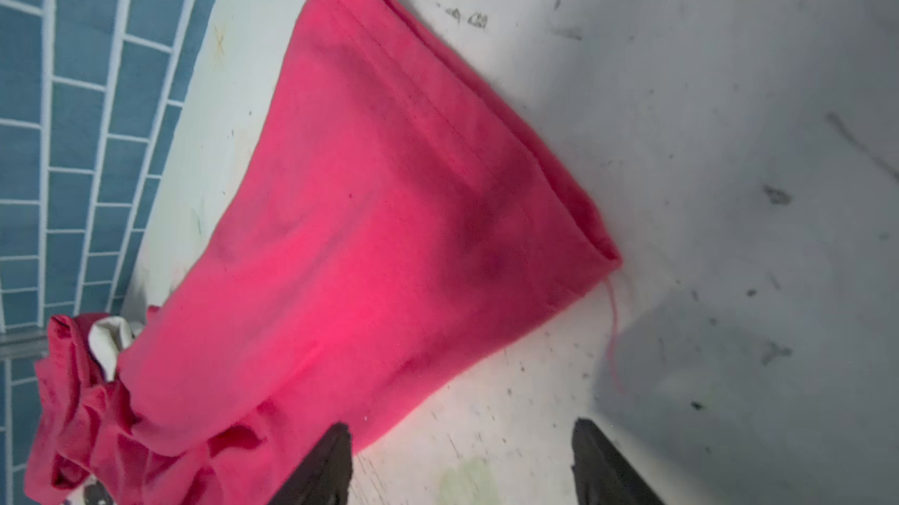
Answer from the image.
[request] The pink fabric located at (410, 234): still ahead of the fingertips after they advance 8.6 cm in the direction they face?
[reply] No.
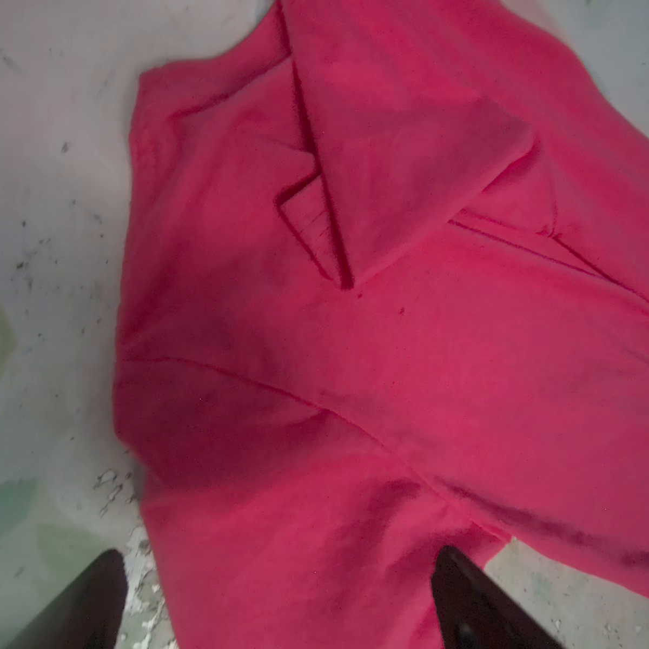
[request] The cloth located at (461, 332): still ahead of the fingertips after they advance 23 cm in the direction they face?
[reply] No.
